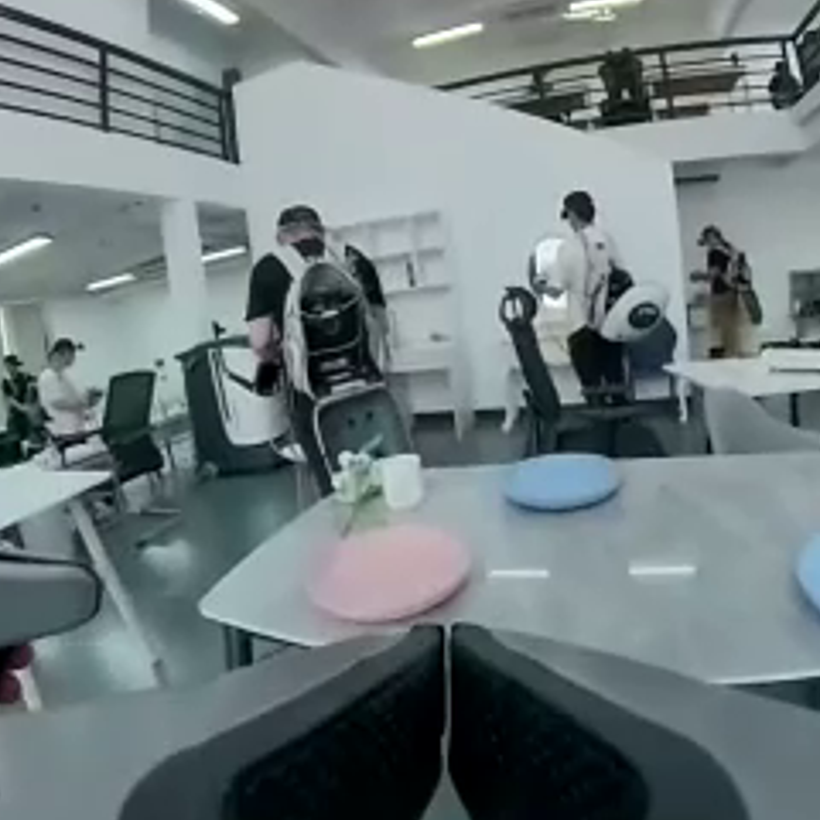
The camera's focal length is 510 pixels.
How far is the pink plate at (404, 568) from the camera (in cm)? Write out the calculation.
Actual size: about 26.1 cm
Opposite edges: (308, 591), (469, 559)
Size in pixels = sqrt((469 - 308)^2 + (591 - 559)^2) = 164 px
Distance = focal length * actual size / size in pixels = 510 * 26.1 / 164 = 81.2 cm
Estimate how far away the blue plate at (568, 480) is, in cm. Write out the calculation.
Actual size: about 22.3 cm
Opposite edges: (507, 483), (616, 483)
Size in pixels = 616 - 507 = 109 px
Distance = focal length * actual size / size in pixels = 510 * 22.3 / 109 = 104.3 cm
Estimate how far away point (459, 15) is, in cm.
716.8
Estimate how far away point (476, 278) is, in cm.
428.8
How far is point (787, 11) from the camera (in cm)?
571.2
